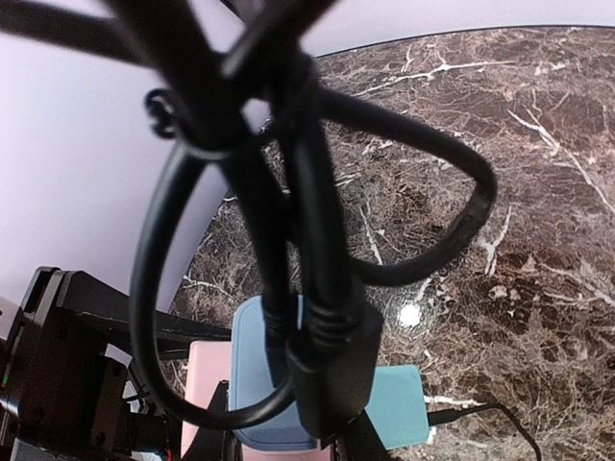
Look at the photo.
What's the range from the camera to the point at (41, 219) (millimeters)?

~427 mm

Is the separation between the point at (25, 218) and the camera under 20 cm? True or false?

False

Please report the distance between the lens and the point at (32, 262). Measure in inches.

~16.6 in

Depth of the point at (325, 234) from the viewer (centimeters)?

~5.1 cm

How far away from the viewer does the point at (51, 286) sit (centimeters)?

~11.4 cm

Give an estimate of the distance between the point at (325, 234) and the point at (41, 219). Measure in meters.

~0.569 m

